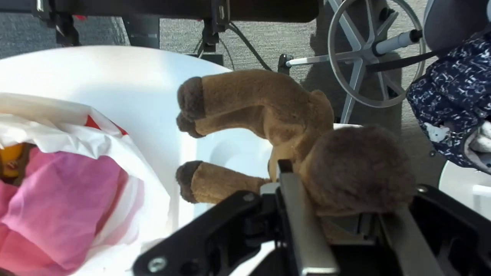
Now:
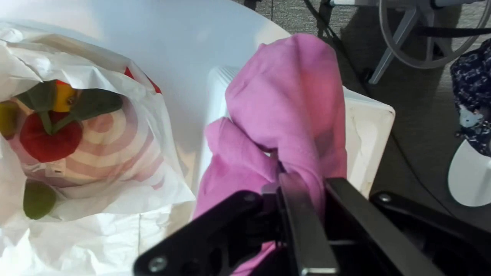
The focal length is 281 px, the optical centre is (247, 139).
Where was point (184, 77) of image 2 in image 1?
[154, 135]
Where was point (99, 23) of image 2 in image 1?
[60, 92]
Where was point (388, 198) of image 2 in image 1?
on the gripper
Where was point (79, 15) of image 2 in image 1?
[39, 87]
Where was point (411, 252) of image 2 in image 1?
on the gripper
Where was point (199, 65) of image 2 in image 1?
[168, 120]
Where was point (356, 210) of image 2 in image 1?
on the gripper
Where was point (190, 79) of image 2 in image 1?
[160, 136]
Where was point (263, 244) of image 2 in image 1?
moved
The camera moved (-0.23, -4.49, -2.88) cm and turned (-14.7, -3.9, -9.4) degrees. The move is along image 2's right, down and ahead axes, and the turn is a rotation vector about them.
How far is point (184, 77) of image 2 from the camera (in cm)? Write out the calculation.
Same point in image 1: (154, 135)
Lens distortion: small
With the camera's turn undone = (154, 135) rotated by (14.7, 3.9, 9.4) degrees = (179, 48)
Parallax in y = 48 − 77 = -29 px
Pixels from centre = 48 − 139 = -91 px
Depth = (focal length × move down − pixels from centre × move ahead) ÷ parallax = (281 × (-4.49) − (-91) × (-2.88)) ÷ (-29) = (-1261.69 − 262.08) ÷ (-29) = -1523.77 ÷ (-29) = 52.5 cm
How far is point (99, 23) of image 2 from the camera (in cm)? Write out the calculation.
Same point in image 1: (60, 92)
Lens distortion: small
With the camera's turn undone = (60, 92) rotated by (14.7, 3.9, 9.4) degrees = (87, -14)
Parallax in y = -14 − 23 = -37 px
Pixels from centre = -14 − 139 = -153 px
Depth = (focal length × move down − pixels from centre × move ahead) ÷ parallax = (281 × (-4.49) − (-153) × (-2.88)) ÷ (-37) = (-1261.69 − 440.64) ÷ (-37) = -1702.33 ÷ (-37) = 46.0 cm
